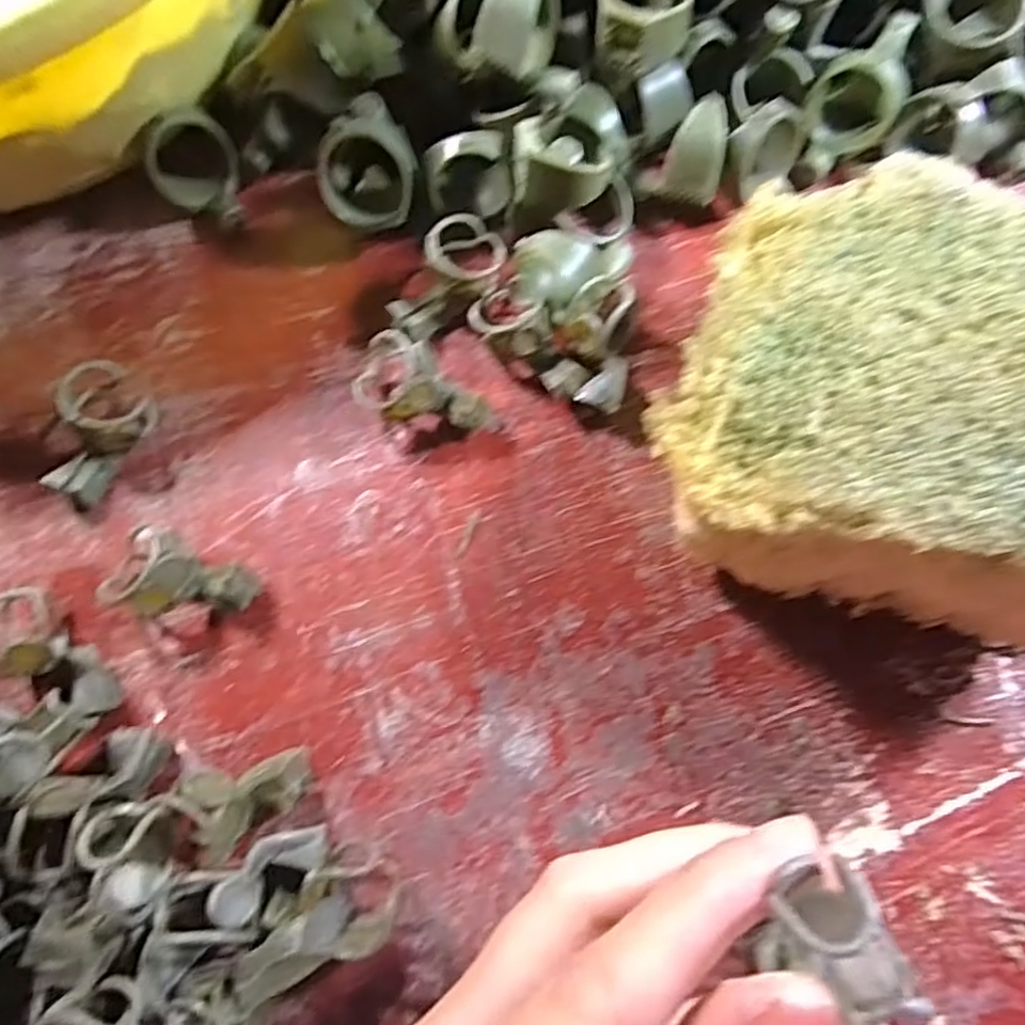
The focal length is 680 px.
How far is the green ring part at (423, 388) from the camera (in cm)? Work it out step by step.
Edge pixels: (363, 365), (501, 426)
Physical size ≈ 4.1 cm
Apparent size = sqrt((501 - 363)^2 + (426 - 365)^2) = 151 px
Depth = focal length * physical size / apparent size = 680 * 4.1 / 151 = 18.5 cm
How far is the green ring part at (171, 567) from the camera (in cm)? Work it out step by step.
Edge pixels: (130, 535), (257, 598)
Physical size ≈ 3.6 cm
Apparent size = sqrt((257 - 130)^2 + (598 - 535)^2) = 142 px
Depth = focal length * physical size / apparent size = 680 * 3.6 / 142 = 17.2 cm
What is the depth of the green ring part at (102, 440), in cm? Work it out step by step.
Edge pixels: (127, 371), (46, 488)
Physical size ≈ 3.8 cm
Apparent size = sqrt((127 - 46)^2 + (488 - 371)^2) = 142 px
Depth = focal length * physical size / apparent size = 680 * 3.8 / 142 = 18.2 cm
